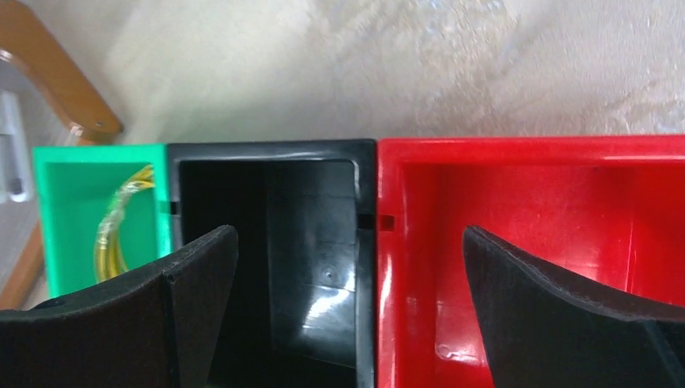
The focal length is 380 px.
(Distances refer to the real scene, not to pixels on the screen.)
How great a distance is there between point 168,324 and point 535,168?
0.618 ft

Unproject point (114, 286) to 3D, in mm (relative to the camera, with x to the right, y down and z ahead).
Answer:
(-52, 21, 88)

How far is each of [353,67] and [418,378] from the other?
0.186 metres

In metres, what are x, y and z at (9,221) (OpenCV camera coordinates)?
(-0.366, 0.030, 0.424)

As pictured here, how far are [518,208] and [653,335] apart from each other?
164 millimetres

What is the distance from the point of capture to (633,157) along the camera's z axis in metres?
0.128

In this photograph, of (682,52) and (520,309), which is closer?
(520,309)

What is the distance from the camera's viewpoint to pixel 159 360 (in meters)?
0.091

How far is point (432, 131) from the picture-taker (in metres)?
0.225

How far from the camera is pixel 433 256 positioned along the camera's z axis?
0.220 metres

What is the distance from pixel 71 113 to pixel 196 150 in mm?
179

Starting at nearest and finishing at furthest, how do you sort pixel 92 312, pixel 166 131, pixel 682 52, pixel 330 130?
pixel 92 312 < pixel 682 52 < pixel 330 130 < pixel 166 131

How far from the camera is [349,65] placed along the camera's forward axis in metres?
0.242

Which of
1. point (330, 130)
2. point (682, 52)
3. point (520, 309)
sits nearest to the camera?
point (520, 309)

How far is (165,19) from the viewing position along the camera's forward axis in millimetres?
303

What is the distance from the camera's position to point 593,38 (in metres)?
0.186

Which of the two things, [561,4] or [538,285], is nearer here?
[538,285]

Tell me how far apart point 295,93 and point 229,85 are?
0.057m

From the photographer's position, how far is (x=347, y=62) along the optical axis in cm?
24.3

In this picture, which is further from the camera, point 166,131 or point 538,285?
point 166,131

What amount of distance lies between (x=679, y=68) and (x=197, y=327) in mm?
232

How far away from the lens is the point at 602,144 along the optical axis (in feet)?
0.432

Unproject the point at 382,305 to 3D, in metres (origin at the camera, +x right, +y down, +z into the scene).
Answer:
(0.018, 0.049, 0.168)
